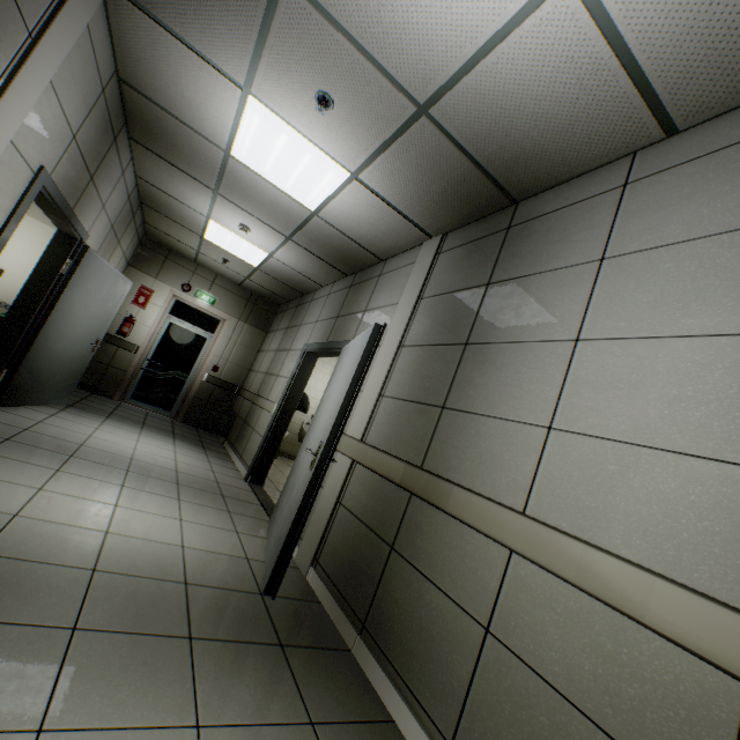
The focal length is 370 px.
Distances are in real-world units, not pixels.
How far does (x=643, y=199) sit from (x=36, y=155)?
3.98m

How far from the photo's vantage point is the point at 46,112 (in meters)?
2.56

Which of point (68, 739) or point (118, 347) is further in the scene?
point (118, 347)

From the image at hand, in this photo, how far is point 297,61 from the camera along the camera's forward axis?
2400 millimetres

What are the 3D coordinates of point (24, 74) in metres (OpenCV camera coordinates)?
(-1.99, -1.70, 2.13)

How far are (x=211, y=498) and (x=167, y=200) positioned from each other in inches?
169

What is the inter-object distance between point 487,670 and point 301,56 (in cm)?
351

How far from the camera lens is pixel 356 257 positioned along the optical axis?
4.76 meters

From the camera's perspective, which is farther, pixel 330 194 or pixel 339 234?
pixel 339 234

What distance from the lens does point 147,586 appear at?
6.88 ft

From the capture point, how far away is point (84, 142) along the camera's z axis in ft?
10.7

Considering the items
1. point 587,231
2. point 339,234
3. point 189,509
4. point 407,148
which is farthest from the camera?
point 339,234

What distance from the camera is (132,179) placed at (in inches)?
198

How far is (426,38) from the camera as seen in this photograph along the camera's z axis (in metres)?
1.97

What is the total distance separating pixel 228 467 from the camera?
5.70m

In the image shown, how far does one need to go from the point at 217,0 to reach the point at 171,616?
3515 mm

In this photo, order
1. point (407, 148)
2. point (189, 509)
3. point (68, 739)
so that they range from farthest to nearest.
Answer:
point (189, 509) → point (407, 148) → point (68, 739)

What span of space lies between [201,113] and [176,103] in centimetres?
24

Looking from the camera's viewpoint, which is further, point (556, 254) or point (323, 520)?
point (323, 520)

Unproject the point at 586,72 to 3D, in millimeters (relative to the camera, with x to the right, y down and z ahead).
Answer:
(1072, -1472, 1829)

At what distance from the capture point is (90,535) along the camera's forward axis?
7.77 feet

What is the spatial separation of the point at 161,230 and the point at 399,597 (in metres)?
7.32

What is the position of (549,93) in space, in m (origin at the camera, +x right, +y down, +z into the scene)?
(0.97, -1.49, 1.99)
